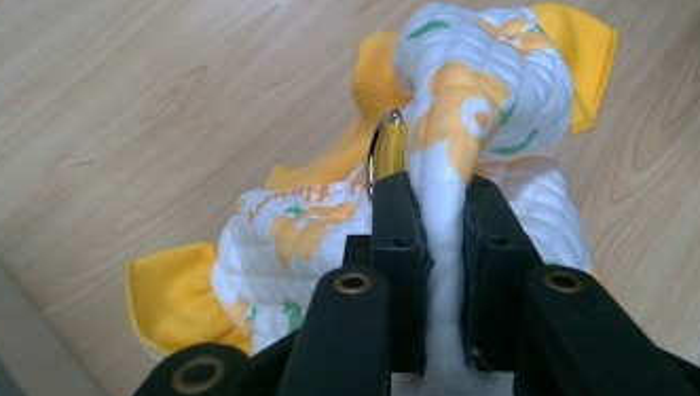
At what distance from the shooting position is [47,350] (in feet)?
0.79

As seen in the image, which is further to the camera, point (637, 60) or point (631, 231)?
point (637, 60)

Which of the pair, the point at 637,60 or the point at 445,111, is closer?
the point at 445,111

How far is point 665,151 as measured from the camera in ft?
0.91

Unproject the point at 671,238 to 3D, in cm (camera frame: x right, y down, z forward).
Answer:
(19.0, 2.4, 25.7)

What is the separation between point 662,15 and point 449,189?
0.34m

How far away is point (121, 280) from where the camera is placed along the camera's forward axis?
0.28m

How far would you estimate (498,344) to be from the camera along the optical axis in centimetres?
8.0

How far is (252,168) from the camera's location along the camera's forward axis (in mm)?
300

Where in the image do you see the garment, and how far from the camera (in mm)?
(443, 174), 91 mm

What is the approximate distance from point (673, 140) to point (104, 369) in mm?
367

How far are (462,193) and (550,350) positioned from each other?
0.127 ft

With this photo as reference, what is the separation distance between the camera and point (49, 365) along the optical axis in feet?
0.75

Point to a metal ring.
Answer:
(388, 147)

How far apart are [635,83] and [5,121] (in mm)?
434

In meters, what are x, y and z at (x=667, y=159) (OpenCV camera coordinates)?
(0.202, -0.024, 0.275)

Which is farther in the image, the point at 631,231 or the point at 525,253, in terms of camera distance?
the point at 631,231

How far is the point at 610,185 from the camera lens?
0.27 meters

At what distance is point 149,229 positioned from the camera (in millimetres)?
290
